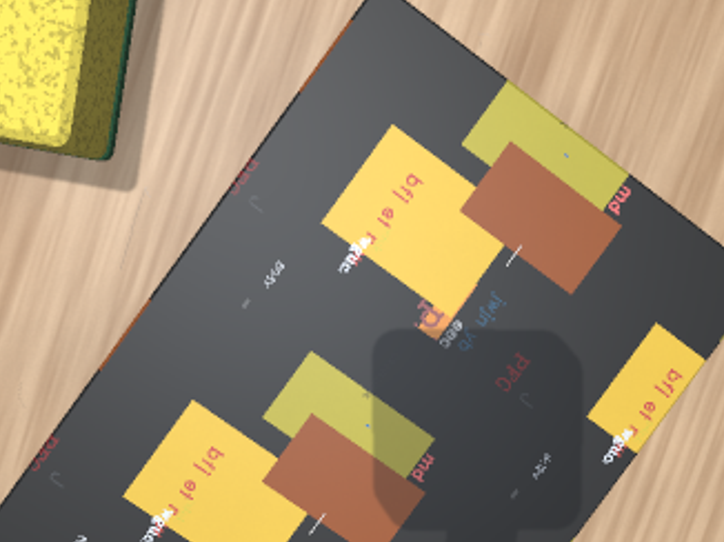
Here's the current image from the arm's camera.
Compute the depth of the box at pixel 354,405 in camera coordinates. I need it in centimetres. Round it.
16 cm

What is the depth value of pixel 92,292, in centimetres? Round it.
20 cm

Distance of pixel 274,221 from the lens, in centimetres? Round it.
15 cm

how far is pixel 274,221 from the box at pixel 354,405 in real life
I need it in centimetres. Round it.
4 cm

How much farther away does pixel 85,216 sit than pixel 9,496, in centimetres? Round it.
5 cm

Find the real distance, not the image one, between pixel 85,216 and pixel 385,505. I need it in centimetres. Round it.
11 cm

